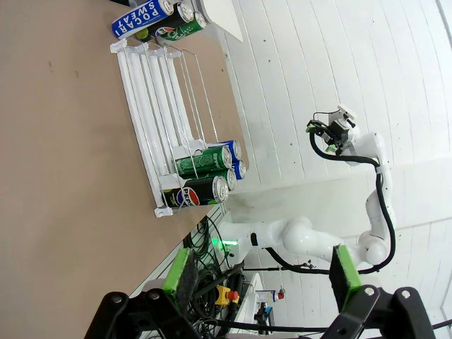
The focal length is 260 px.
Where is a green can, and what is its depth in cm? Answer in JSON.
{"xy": [217, 158], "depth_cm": 53.9}
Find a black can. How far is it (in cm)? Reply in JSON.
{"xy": [207, 191], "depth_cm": 48.7}
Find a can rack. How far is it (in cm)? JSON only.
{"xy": [154, 87], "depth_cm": 56.6}
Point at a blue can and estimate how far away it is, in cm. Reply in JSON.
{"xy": [154, 10], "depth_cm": 41.0}
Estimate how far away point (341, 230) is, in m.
2.021
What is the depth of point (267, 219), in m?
2.243
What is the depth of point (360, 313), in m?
0.074
